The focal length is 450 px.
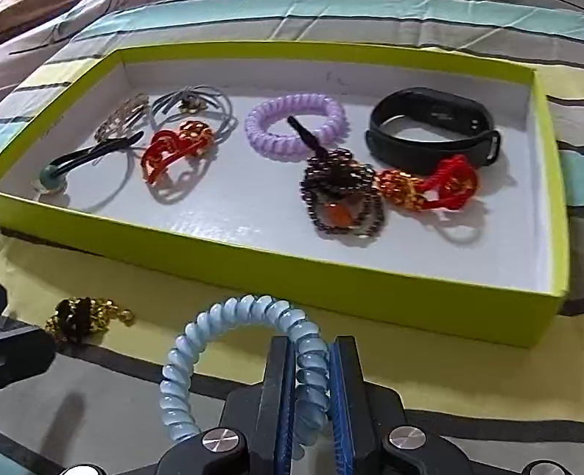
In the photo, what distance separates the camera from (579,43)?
0.287 m

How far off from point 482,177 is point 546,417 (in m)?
0.117

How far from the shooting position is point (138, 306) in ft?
0.590

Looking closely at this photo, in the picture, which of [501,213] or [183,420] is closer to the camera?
[183,420]

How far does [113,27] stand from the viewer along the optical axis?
413 mm

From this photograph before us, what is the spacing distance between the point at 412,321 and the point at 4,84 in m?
0.691

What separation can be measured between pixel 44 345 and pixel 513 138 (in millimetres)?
240

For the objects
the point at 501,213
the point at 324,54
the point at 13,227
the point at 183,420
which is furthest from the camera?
the point at 324,54

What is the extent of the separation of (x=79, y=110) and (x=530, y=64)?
1.027ft

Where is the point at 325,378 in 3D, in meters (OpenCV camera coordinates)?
(0.009, 0.038, 0.118)

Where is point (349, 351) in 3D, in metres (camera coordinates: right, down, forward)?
(0.014, 0.029, 0.112)

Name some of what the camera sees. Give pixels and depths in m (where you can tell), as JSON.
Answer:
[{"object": "lime-green tray", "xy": [282, 263], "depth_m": 0.148}, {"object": "light blue coil hair tie", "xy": [219, 326]}]

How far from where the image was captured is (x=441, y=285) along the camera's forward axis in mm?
130

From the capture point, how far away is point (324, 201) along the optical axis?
0.615ft

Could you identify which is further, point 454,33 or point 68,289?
point 454,33

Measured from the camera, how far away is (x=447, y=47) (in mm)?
290

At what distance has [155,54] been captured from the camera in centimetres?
28.7

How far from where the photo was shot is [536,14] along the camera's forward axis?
32.0 centimetres
